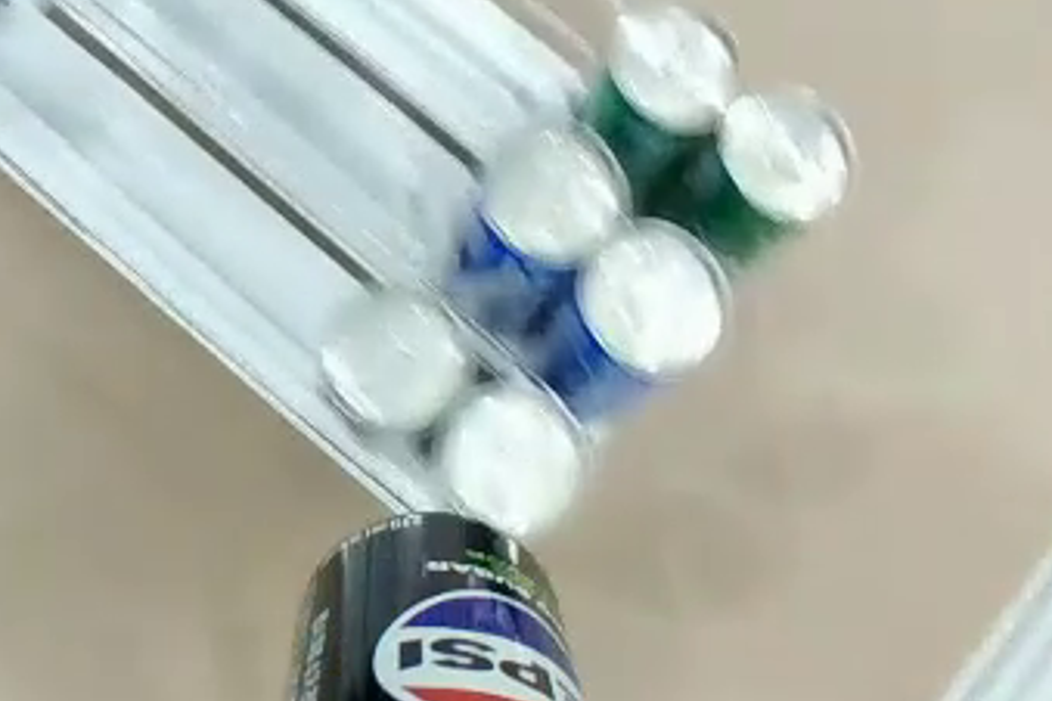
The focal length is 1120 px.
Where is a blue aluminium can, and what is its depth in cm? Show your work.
Location: (643, 314)
Edges: (585, 276), (684, 375)
Size in pixels = √((684 − 585)² + (375 − 276)²) = 140 px
Actual size ≈ 4.7 cm
Depth = focal length × actual size / size in pixels = 1120 × 4.7 / 140 = 37.6 cm
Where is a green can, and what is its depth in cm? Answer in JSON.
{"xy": [774, 169], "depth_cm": 37.8}
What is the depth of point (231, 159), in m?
0.507
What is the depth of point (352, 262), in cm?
50.6
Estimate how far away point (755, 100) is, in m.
0.379
